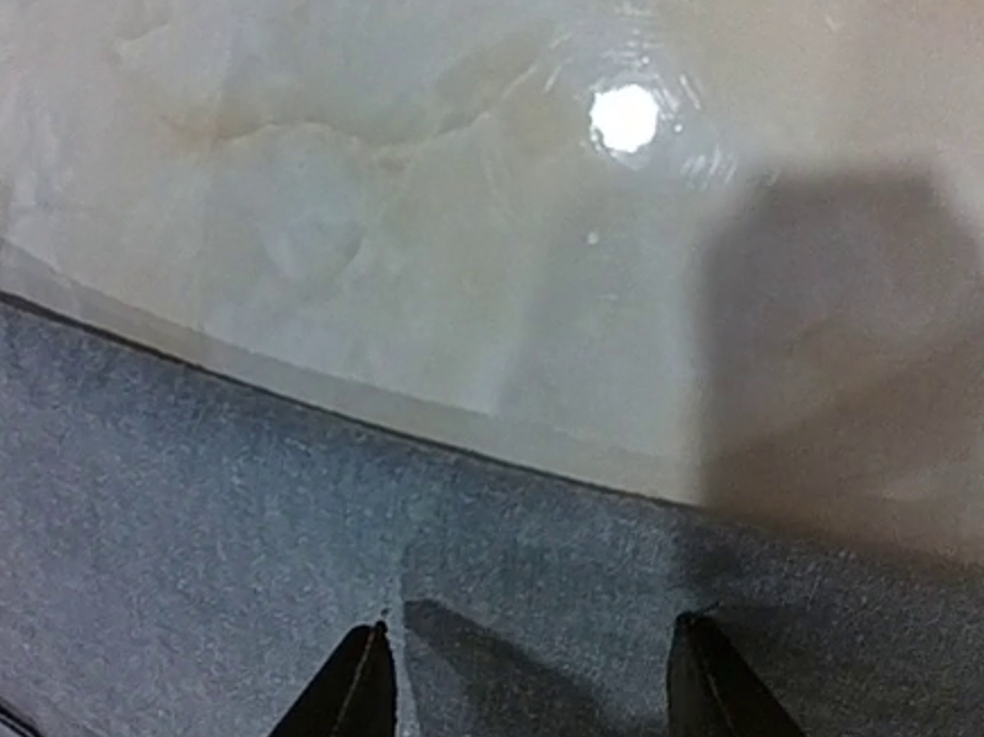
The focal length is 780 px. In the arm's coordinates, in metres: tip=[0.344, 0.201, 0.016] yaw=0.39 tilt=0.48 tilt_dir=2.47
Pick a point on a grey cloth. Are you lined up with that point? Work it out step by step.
Grey cloth: at (128, 543)
Spot straight below the gripper: (541, 641)
Gap right in the image ≈ -0.071 m
Gap up in the image ≈ 0.006 m
Image right, in the arm's axes = (cos(yaw), sin(yaw)) = (cos(0.39), sin(0.39)) = (0.925, 0.380)
Image up, in the arm's axes = (-sin(yaw), cos(yaw)) = (-0.380, 0.925)
Move = gap right * image right + gap up * image up = -0.071 * (0.925, 0.380) + 0.006 * (-0.380, 0.925) = (-0.068, -0.021) m
New position = tip + move = (0.344, 0.201) + (-0.068, -0.021) = (0.276, 0.180) m
Length of the move = sqrt((-0.068)^2 + (-0.021)^2) = 0.071 m
Lined up (within 0.02 m)? 0.071 >= 0.02, so no
